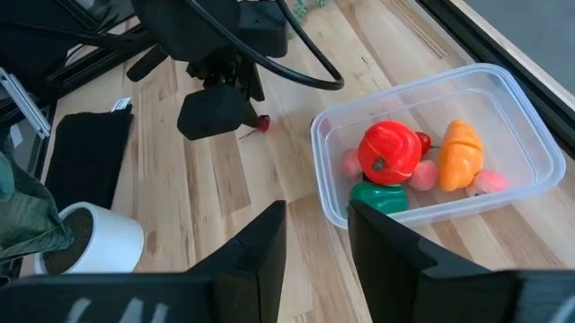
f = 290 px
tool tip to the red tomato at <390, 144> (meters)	0.175
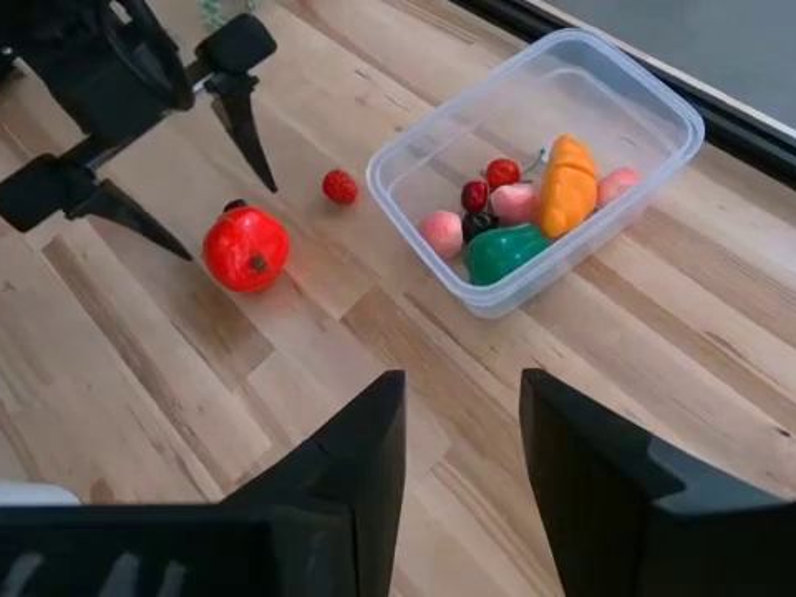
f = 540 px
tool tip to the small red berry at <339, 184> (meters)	0.325
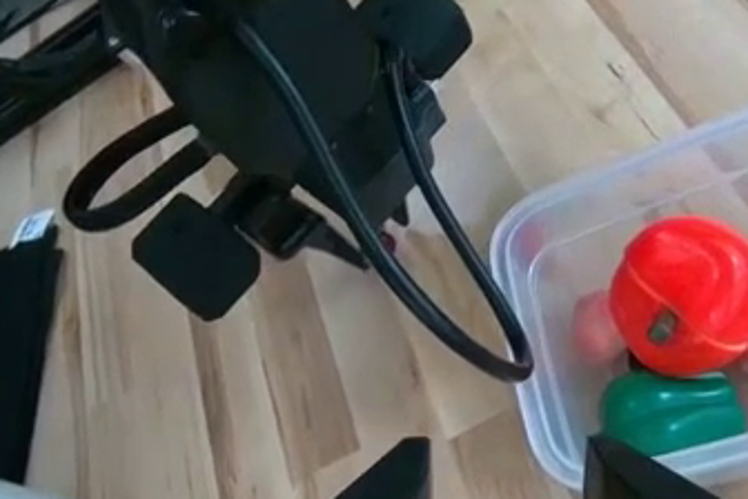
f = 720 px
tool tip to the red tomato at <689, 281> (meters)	0.175
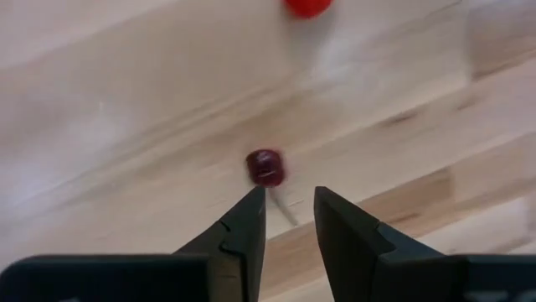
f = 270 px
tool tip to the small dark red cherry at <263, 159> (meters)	0.035
